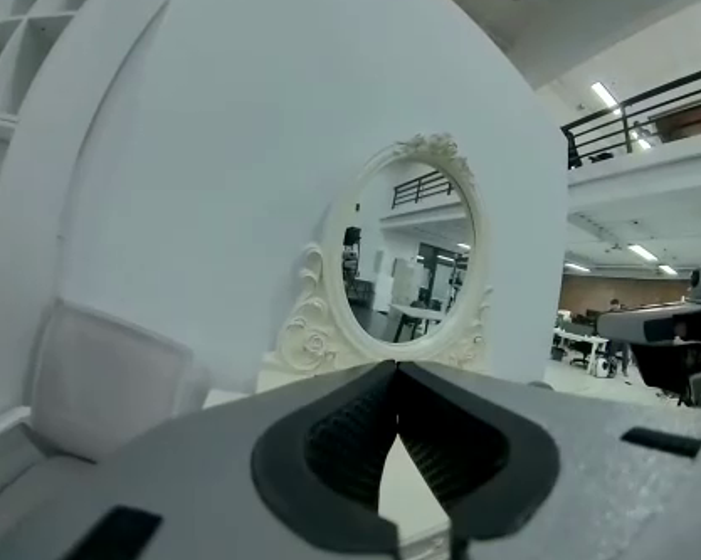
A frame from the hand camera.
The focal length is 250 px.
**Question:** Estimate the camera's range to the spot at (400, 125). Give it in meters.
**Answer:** 0.683

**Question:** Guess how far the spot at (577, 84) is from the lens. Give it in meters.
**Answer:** 2.838

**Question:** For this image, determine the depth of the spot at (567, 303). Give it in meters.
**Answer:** 5.375

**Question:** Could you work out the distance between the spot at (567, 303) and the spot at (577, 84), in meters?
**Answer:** 5.416

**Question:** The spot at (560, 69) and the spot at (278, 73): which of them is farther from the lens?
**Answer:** spot at (560, 69)

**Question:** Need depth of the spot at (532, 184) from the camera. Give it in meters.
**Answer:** 0.858

